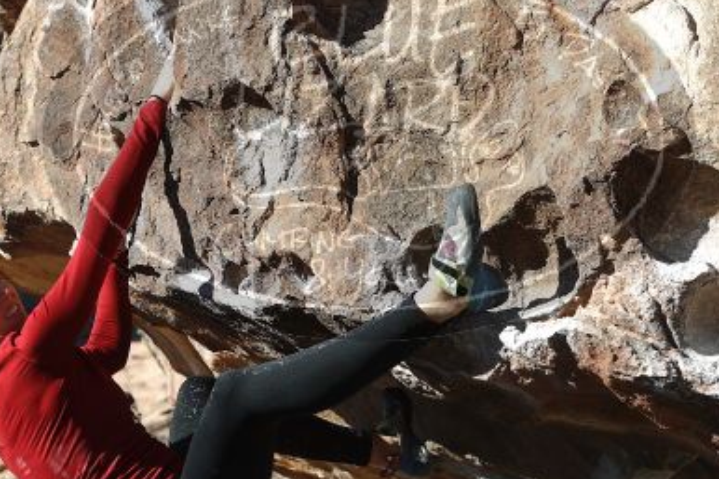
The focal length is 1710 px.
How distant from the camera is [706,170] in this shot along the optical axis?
3.37 metres

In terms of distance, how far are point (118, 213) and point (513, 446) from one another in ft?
3.68

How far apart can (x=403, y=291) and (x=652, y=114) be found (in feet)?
2.31

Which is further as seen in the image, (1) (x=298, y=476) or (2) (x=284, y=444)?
(1) (x=298, y=476)

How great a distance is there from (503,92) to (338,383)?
758mm

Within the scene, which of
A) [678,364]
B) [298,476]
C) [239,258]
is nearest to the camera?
[678,364]

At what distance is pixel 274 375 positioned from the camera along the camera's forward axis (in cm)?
344

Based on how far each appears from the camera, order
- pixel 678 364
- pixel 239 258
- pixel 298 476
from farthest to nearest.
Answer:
pixel 298 476 → pixel 239 258 → pixel 678 364

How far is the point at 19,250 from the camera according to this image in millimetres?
4770

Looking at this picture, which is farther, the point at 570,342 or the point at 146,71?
the point at 146,71

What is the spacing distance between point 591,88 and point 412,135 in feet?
1.48

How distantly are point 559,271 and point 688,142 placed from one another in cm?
40

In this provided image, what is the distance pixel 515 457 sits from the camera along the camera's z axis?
4.14 meters

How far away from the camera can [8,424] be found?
373 cm

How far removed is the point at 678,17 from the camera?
11.3ft

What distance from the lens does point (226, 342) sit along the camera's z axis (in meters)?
4.44

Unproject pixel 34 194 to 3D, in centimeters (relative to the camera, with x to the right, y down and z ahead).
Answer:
(-85, -12, 448)

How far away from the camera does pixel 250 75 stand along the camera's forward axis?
3.93 metres

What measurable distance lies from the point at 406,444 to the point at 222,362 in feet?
3.62

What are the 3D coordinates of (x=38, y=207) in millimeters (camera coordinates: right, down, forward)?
(-834, -82, 4459)

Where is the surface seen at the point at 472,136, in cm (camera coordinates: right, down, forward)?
(24, -22, 370)

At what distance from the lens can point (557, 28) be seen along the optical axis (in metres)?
3.58

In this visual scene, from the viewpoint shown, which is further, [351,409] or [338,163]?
[351,409]
